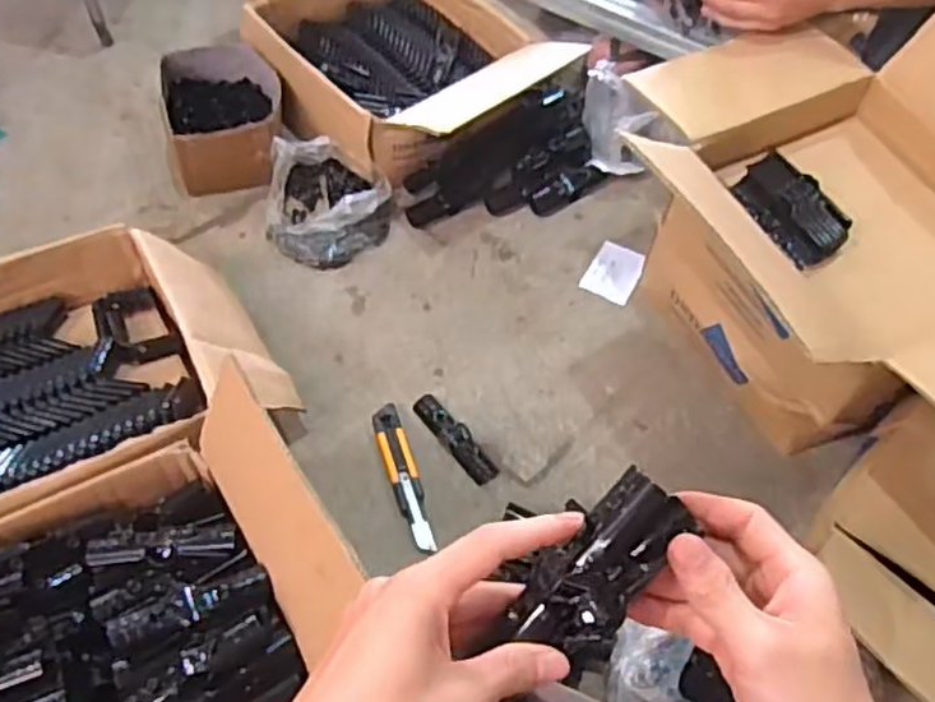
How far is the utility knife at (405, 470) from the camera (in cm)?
95.5
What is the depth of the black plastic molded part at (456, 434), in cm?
99.0
